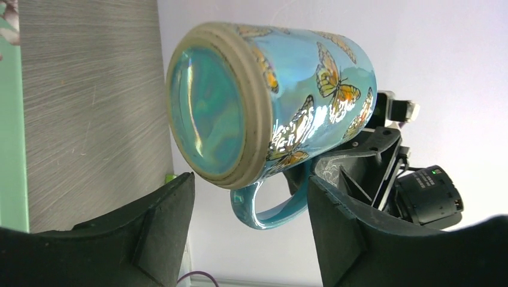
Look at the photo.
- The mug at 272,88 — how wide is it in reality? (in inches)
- 3.7 inches.
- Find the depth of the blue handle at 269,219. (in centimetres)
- 17.0 centimetres.
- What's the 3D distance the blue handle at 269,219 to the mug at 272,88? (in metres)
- 0.100 metres.
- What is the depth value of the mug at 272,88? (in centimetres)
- 9.8 centimetres.
